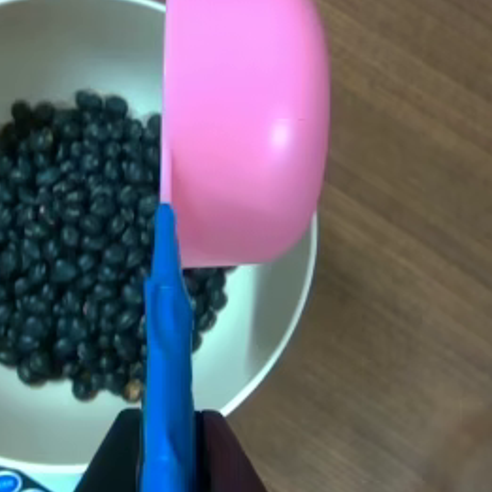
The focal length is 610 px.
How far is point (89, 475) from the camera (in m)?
0.071
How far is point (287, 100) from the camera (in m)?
0.129
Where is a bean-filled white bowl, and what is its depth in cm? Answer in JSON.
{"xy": [44, 44], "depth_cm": 24.5}
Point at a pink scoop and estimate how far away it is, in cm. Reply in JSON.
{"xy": [246, 49], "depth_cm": 13.0}
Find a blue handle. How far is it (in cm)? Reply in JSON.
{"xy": [170, 436], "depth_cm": 7.3}
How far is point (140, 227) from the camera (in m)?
0.254
